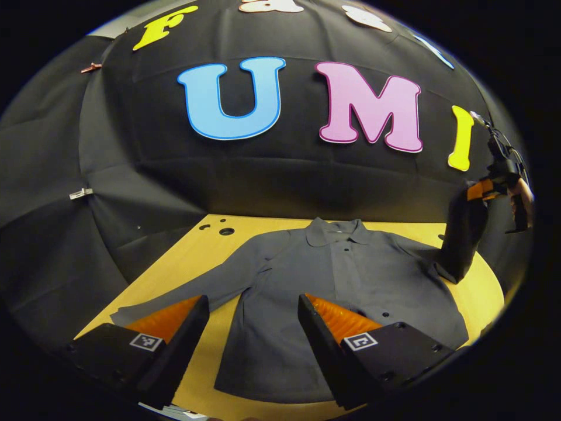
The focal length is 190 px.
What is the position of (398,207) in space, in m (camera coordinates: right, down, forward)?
(0.442, -0.017, 0.600)

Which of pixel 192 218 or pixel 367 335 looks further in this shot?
pixel 192 218

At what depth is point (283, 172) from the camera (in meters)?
0.584

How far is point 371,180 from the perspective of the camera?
0.566 m

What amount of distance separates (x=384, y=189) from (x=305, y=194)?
28.1 cm

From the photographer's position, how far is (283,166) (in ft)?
1.876

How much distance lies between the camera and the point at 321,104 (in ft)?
1.454

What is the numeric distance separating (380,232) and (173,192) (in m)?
0.791

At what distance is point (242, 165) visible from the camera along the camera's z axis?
0.578m

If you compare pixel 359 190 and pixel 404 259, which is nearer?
pixel 404 259

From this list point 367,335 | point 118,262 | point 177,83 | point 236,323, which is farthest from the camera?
point 118,262

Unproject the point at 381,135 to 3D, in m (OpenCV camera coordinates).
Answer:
(0.316, -0.255, 0.467)

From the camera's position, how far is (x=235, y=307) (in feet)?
1.045

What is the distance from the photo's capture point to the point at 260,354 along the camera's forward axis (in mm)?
215

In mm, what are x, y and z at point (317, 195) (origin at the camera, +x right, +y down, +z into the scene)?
(125, -59, 625)

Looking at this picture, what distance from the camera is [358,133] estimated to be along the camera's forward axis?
0.478 m

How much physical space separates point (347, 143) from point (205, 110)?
0.442m

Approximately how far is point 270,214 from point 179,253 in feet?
1.178

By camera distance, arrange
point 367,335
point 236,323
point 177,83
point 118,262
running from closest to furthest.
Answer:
1. point 367,335
2. point 236,323
3. point 177,83
4. point 118,262

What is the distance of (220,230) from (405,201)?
0.686m

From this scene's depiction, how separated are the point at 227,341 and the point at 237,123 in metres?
0.605

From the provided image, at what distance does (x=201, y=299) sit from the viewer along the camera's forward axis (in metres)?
0.131

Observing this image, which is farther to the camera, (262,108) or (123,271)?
(123,271)
